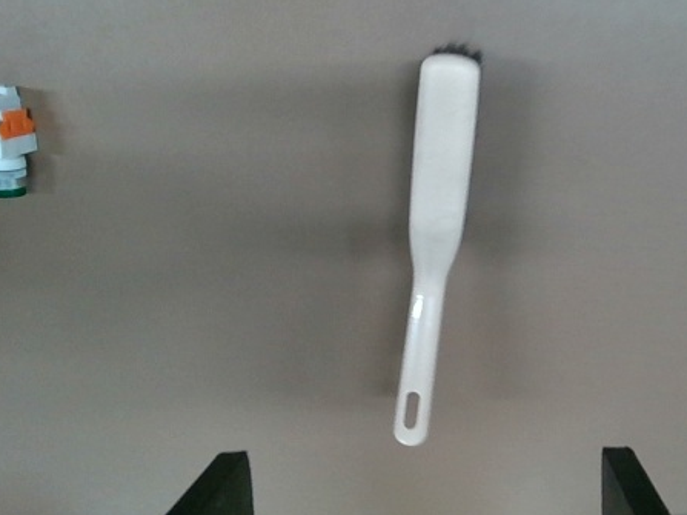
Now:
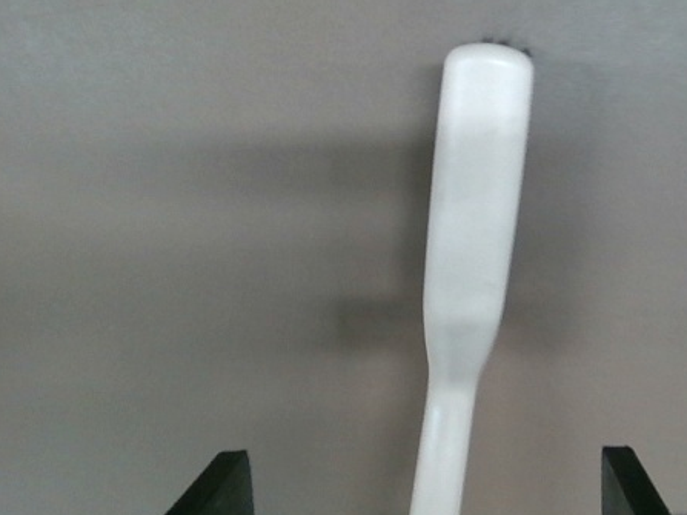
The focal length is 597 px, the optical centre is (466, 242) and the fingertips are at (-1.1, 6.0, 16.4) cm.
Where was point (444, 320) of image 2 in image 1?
[423, 237]
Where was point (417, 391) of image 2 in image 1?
[403, 288]
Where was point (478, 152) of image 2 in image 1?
[444, 127]
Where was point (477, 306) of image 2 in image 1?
[445, 226]
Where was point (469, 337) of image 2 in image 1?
[440, 248]
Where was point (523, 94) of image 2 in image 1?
[475, 89]
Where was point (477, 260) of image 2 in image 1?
[444, 198]
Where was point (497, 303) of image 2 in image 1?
[459, 224]
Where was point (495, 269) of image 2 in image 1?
[457, 203]
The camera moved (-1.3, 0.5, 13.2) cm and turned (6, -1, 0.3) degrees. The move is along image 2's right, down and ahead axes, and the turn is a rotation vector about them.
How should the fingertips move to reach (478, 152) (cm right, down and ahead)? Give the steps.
Match in image 1: (444, 127)
Lens distortion: small
Corrected for the turn = (444, 127) rotated by (-6, 1, -0.3) degrees = (454, 191)
Parallax in y = 191 - 152 = 39 px
Pixels from centre = 191 - 242 = -51 px
Depth = (focal length × move down - pixels from centre × move ahead) / parallax = (597 × 0.5 - (-51) × 13.2) / 39 = (298.5 - (-673.2)) / 39 = 971.7 / 39 = 24.9 cm
Right of the camera = (x - centre x) × depth / focal length = (478 - 466) × 24.9 / 597 = 0.5 cm
Down from the camera = (y - centre y) × depth / focal length = (152 - 242) × 24.9 / 597 = -3.8 cm
Offset = (right, down, depth) - fingertips = (0.5, -3.8, 24.9) - (-1.1, 6.0, 16.4) = (1.6, -9.8, 8.5) cm
Between the fingers? no
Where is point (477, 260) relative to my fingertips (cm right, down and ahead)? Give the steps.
Match in image 1: (444, 198)
Lens distortion: small
Corrected for the turn = (444, 198) rotated by (-6, 1, -0.3) degrees = (454, 261)
Parallax in x = 454 - 477 = -23 px
Pixels from centre = 454 - 466 = -12 px
Depth = (focal length × move right - pixels from centre × move ahead) / parallax = (597 × (-1.3) - (-12) × 13.2) / (-23) = (-776.1 - (-158.4)) / (-23) = -617.7 / (-23) = 26.9 cm
Right of the camera = (x - centre x) × depth / focal length = (477 - 466) × 26.9 / 597 = 0.5 cm
Down from the camera = (y - centre y) × depth / focal length = (260 - 242) × 26.9 / 597 = 0.8 cm
Offset = (right, down, depth) - fingertips = (0.5, 0.8, 26.9) - (-1.1, 6.0, 16.4) = (1.6, -5.2, 10.5) cm
Between the fingers? no
